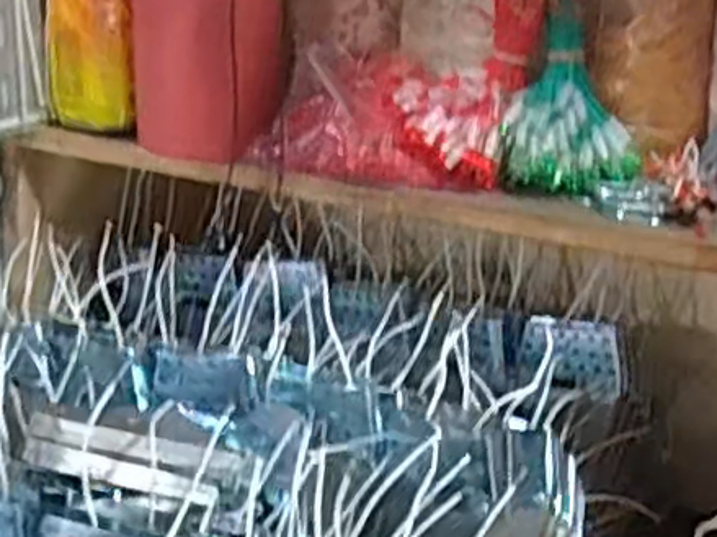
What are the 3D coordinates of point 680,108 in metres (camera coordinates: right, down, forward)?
(0.198, -0.099, 0.610)

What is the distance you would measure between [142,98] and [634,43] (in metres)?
0.314

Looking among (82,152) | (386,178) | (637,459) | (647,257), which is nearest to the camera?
(647,257)

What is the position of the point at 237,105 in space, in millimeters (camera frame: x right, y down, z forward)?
(-72, -97, 595)

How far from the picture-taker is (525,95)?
0.596m

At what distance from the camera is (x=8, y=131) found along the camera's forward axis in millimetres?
678

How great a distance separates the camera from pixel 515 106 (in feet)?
1.927

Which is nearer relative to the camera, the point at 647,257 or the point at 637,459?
the point at 647,257

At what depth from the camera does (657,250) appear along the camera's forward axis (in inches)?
21.38

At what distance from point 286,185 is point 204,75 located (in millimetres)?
82

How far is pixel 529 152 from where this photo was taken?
585 mm

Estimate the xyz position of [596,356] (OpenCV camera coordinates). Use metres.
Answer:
(0.155, 0.057, 0.652)

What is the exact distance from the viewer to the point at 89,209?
2.518ft

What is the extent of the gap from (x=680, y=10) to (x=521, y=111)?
0.379 feet

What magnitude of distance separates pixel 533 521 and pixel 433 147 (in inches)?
8.68

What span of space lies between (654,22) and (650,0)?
0.013 metres

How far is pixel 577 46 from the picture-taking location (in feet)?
1.964

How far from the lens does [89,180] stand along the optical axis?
2.503 ft

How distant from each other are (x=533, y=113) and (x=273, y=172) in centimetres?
16.4

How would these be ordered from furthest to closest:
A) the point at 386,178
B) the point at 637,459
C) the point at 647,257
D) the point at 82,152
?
the point at 637,459, the point at 82,152, the point at 386,178, the point at 647,257

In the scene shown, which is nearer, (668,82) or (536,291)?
(668,82)

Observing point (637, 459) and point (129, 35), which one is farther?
point (637, 459)

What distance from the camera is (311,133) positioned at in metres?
0.605
